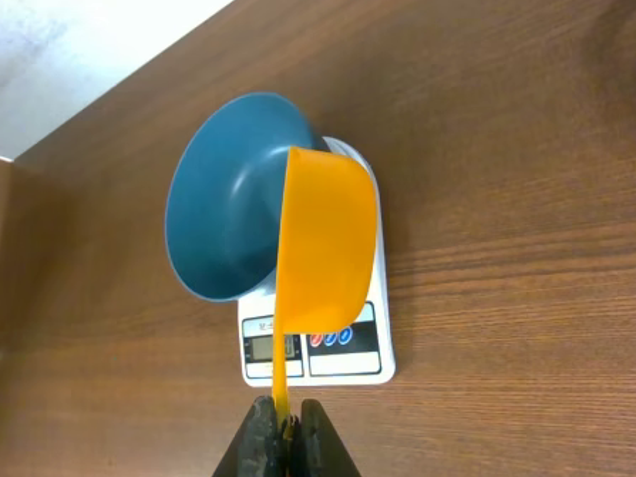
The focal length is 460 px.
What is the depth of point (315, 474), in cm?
6.3
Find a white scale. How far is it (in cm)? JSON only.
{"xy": [345, 358], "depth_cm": 36.9}
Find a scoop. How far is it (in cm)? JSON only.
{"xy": [329, 222], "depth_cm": 13.7}
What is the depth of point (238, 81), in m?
0.56
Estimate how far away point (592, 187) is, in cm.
29.9
